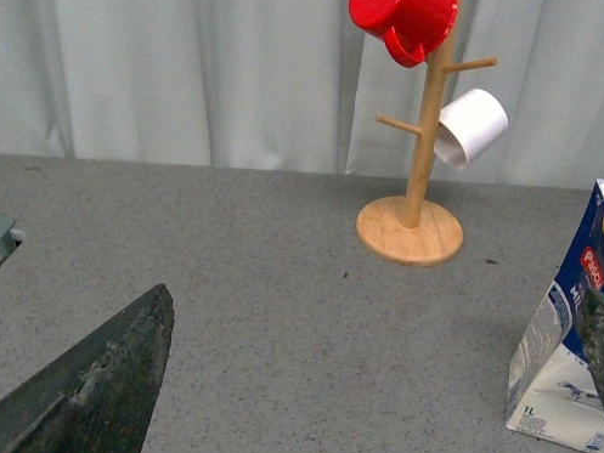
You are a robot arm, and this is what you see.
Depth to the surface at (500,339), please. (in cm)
45.9 cm
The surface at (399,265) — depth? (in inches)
21.4 in
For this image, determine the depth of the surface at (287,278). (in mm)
520 mm
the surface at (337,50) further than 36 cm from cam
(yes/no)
yes
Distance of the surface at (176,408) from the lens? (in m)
0.391 m
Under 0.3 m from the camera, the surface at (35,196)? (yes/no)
no
